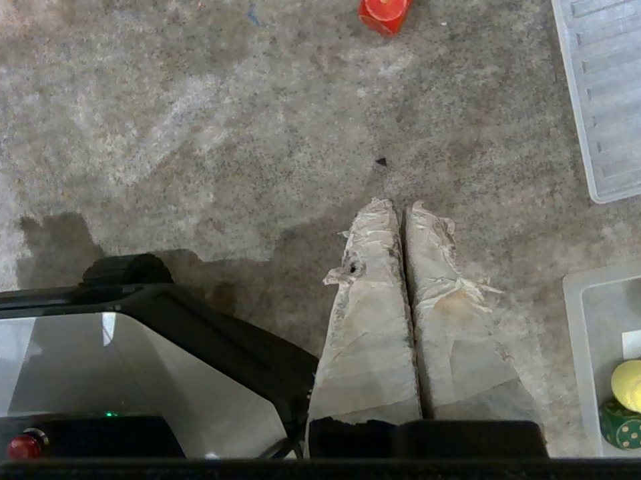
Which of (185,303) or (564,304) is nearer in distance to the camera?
(185,303)

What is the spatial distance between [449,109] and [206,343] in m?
0.388

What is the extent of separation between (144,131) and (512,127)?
0.476 meters

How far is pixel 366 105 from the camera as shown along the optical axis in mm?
537

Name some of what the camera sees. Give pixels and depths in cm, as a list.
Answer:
- carpet (200, 134): 57.8 cm

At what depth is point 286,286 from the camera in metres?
0.601

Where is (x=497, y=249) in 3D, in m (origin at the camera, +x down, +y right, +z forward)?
(0.013, 0.233, 0.545)

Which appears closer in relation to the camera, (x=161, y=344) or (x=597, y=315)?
(x=161, y=344)

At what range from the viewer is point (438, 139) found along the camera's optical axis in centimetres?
53.0

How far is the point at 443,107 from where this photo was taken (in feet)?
1.713

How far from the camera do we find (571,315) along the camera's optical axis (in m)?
0.541

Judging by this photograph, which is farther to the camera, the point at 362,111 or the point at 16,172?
the point at 16,172

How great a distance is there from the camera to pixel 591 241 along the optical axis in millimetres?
524

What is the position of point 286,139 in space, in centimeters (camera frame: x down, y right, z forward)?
(-13.0, -4.3, 56.2)

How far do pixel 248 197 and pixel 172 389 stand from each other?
0.920 ft

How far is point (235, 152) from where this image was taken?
57.5cm

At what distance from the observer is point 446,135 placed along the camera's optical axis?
52.8 centimetres

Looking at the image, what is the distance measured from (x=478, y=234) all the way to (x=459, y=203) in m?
0.049
